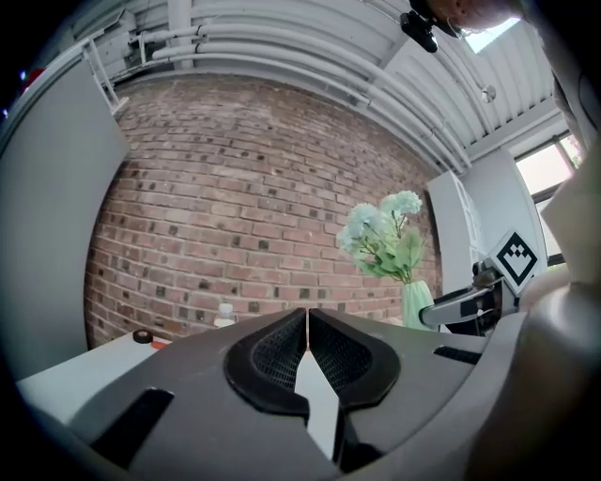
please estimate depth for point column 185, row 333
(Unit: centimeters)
37
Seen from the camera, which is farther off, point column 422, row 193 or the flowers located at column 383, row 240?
point column 422, row 193
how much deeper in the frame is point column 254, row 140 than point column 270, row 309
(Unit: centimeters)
12
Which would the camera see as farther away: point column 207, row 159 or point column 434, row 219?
point column 434, row 219
